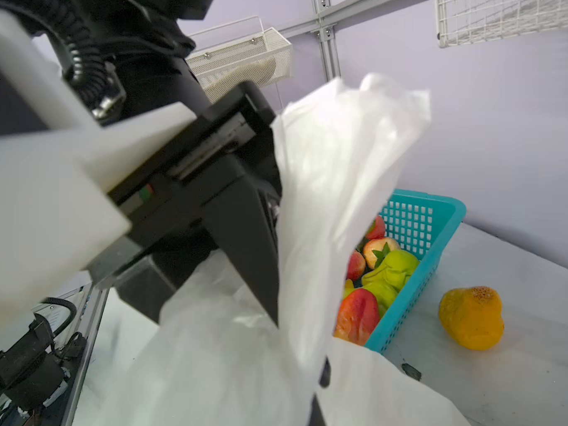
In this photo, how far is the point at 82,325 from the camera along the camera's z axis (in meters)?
0.584

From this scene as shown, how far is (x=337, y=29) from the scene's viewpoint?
679 millimetres

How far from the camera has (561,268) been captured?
0.396 metres

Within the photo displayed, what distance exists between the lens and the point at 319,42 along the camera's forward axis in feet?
2.362

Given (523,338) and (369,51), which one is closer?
(523,338)

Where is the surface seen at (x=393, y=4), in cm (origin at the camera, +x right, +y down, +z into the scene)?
(20.2, -36.0, 51.0)

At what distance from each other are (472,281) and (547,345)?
0.347 feet

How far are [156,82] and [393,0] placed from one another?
563 millimetres

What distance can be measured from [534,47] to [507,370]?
0.366m

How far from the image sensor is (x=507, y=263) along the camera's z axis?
0.425m

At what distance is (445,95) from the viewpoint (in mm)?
487

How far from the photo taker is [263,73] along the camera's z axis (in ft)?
1.867

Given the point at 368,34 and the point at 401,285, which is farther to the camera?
the point at 368,34

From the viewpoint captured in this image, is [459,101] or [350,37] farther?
[350,37]

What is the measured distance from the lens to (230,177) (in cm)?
8.9

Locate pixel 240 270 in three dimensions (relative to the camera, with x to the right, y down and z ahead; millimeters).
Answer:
(-14, 17, 90)

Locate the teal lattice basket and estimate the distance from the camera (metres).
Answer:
(411, 220), 0.465 metres

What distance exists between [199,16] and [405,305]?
0.957 ft
